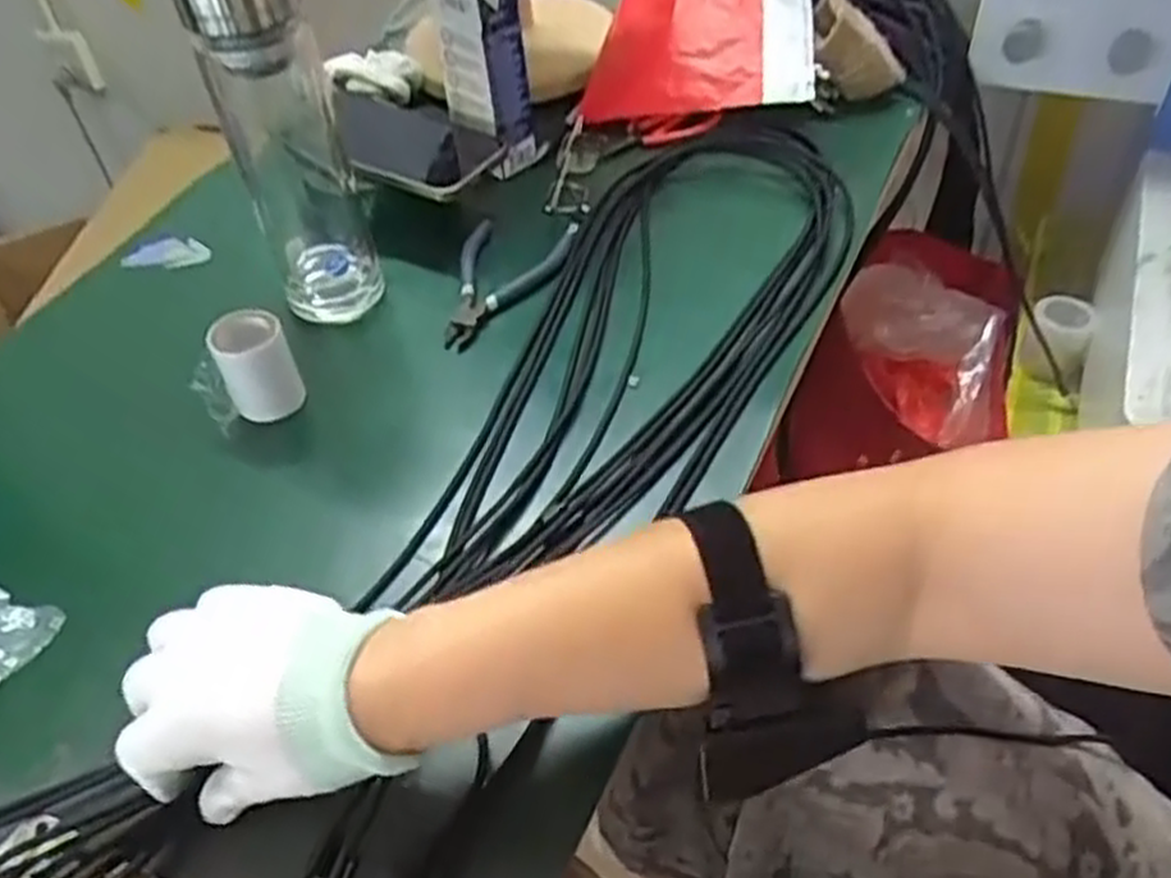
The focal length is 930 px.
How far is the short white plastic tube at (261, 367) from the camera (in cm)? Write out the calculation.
Edges: (234, 310), (277, 422)
Real span across the line of sight ≈ 7.1 cm
Apparent span = √((277 - 234)² + (422 - 310)²) = 120 px
Depth = focal length × real span / apparent span = 930 × 7.1 / 120 = 55.0 cm
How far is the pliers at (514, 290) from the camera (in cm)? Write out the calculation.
Edges: (445, 331), (578, 226)
Real span across the line of sight ≈ 11.3 cm
Apparent span = √((578 - 445)² + (331 - 226)²) = 169 px
Depth = focal length × real span / apparent span = 930 × 11.3 / 169 = 62.2 cm
